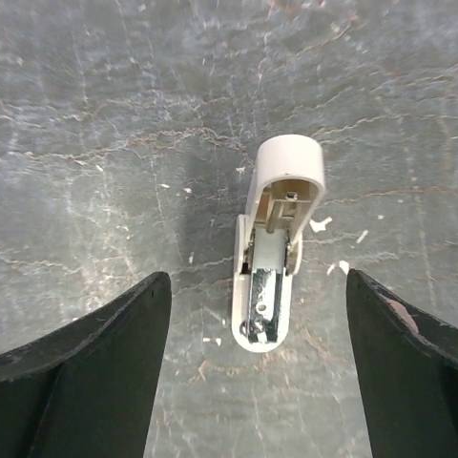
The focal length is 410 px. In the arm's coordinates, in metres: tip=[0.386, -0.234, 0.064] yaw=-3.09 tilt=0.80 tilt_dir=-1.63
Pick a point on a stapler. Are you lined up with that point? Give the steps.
Stapler: pixel (271, 239)
Where the gripper would land, going straight down: (247, 265)
Error right in the picture ≈ 0.010 m
Error up in the picture ≈ 0.013 m
Picture right, in the arm's axes = (cos(yaw), sin(yaw)) = (cos(-3.09), sin(-3.09)) = (-0.999, -0.052)
Picture up, in the arm's axes = (-sin(yaw), cos(yaw)) = (0.052, -0.999)
Move = error right × picture right + error up × picture up = 0.010 × (-0.999, -0.052) + 0.013 × (0.052, -0.999) = (-0.009, -0.014) m
Target = tip + move = (0.386, -0.234) + (-0.009, -0.014) = (0.377, -0.248) m
Length of the move = √((-0.009)² + (-0.014)²) = 0.017 m
Lined up (within 0.02 m)? 0.017 < 0.02, so yes
